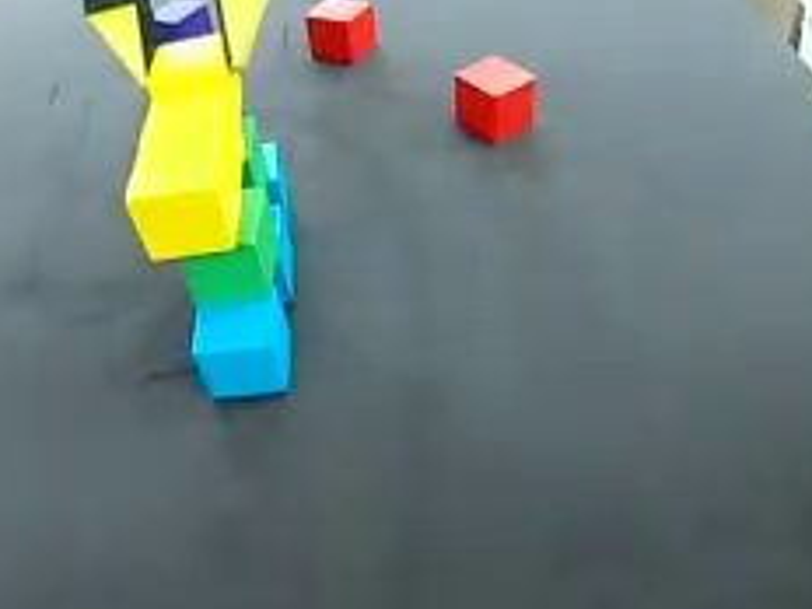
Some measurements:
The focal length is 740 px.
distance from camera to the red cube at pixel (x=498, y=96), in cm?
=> About 33.5 centimeters.
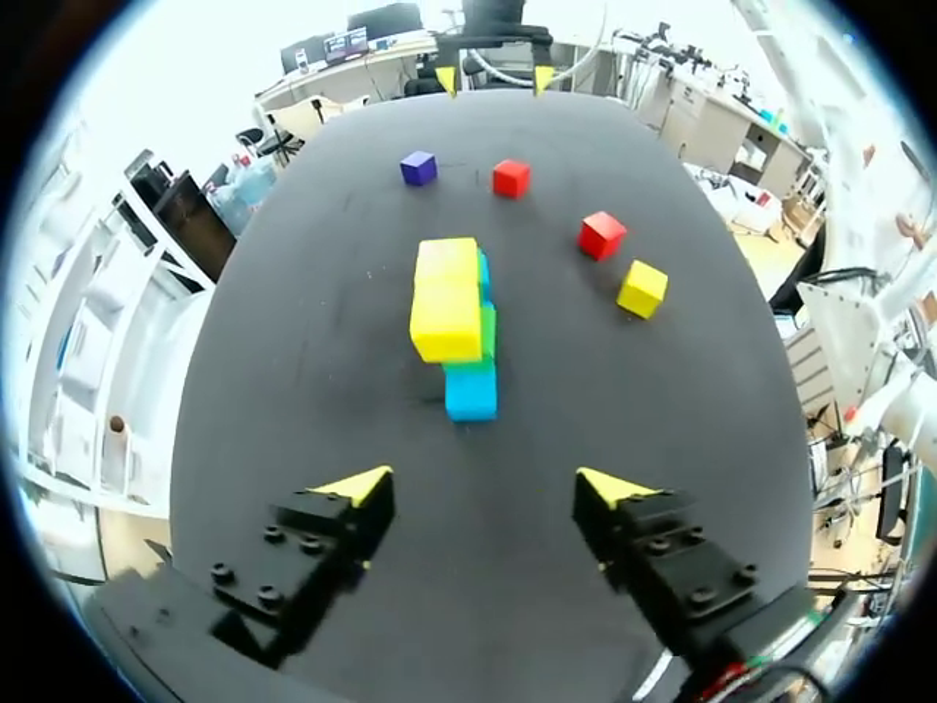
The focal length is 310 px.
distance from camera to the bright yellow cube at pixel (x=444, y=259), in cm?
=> About 15.7 centimeters.
